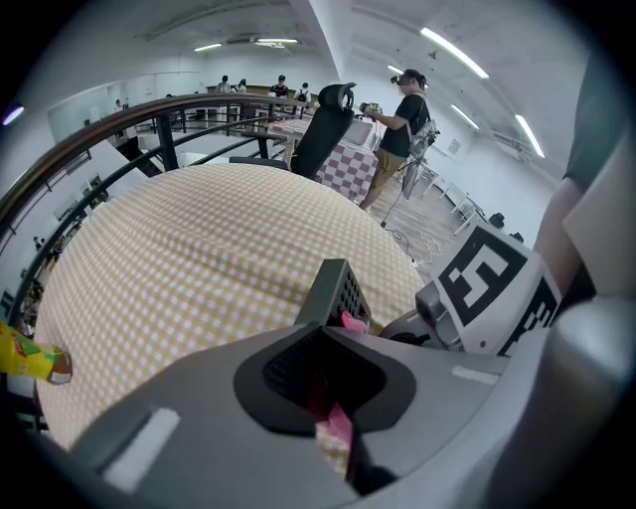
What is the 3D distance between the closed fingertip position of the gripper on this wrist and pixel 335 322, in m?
0.010

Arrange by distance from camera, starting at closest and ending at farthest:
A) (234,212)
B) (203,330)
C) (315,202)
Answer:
(203,330) → (234,212) → (315,202)

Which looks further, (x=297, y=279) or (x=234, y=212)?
(x=234, y=212)

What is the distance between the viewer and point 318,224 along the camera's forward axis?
0.363 meters

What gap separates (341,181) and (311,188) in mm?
1146

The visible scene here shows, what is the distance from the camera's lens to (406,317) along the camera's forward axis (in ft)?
0.455

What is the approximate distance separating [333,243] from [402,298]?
20.4 cm

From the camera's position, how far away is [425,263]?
6.718 ft

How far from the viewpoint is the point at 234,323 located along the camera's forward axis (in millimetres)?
186

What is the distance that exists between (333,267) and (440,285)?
9.0 centimetres

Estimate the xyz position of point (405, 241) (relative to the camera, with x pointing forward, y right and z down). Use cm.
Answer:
(224.7, 144.4, -17.6)

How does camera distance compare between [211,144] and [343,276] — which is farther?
[211,144]

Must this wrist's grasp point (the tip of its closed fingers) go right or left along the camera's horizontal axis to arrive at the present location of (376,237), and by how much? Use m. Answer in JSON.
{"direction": "right", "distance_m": 0.160}

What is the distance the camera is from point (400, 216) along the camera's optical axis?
8.884ft

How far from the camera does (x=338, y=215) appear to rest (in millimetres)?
416

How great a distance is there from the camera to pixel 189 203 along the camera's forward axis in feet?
0.963

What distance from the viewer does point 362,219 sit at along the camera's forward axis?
45.2 cm

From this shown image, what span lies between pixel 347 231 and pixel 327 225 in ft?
0.182

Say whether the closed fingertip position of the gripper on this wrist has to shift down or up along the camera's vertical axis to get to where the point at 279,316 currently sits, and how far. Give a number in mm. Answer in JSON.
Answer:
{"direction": "down", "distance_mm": 44}

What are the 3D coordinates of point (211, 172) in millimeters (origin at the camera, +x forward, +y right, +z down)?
(386, -342, -255)

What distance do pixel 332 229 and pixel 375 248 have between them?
125 millimetres

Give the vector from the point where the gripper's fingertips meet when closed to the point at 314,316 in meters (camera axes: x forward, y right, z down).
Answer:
(0.003, -0.011, -0.002)

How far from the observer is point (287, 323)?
0.207m

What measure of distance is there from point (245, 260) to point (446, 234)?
421.0cm

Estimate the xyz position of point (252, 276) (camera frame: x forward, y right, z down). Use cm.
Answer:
(23.4, -10.8, 4.2)

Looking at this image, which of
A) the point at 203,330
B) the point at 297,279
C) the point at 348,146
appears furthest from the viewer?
the point at 348,146

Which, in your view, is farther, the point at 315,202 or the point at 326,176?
the point at 326,176
